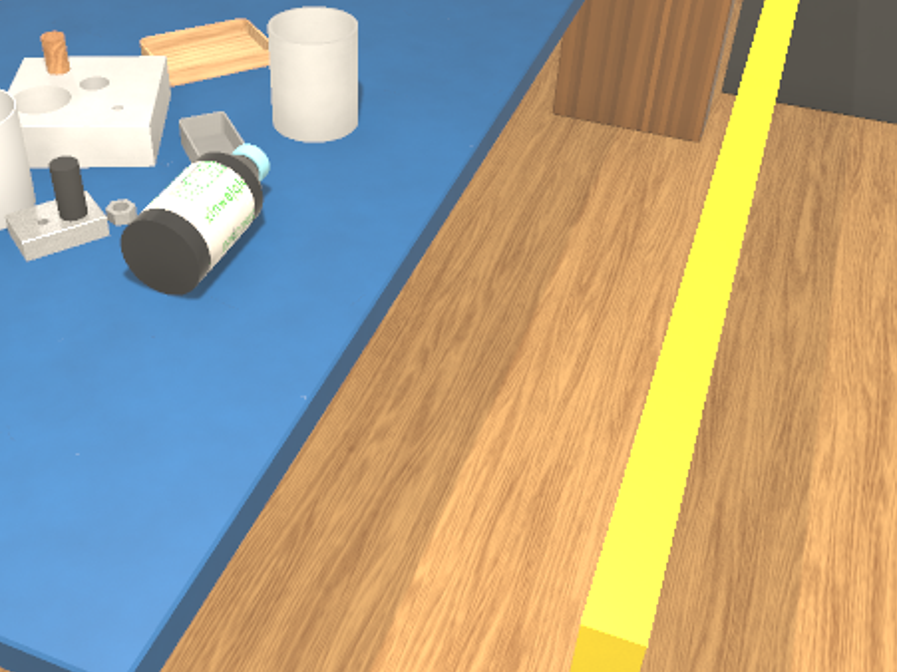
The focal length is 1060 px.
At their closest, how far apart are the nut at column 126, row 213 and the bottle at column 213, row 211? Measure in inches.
1.6
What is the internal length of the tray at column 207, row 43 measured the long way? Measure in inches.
4.2
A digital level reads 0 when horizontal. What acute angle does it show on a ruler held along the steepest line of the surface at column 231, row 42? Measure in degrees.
2
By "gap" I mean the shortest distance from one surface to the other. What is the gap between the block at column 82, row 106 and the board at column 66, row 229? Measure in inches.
2.4
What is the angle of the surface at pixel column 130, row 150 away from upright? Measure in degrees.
0
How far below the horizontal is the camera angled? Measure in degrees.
40
